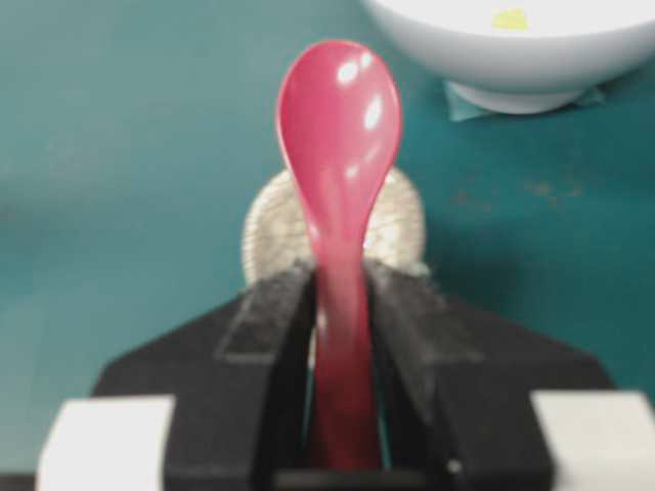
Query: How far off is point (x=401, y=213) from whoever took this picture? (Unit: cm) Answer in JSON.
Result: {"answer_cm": 25.5}
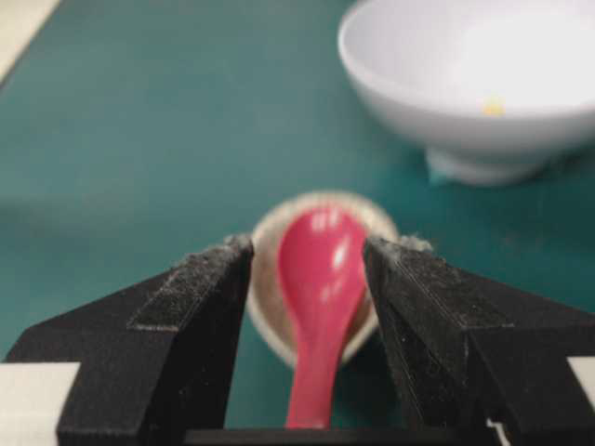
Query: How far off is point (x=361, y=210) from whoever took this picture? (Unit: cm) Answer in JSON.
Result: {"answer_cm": 28.0}
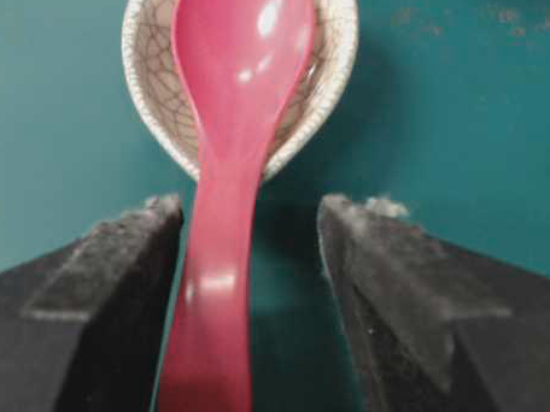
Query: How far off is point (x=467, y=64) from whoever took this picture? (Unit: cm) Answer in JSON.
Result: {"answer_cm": 25.2}
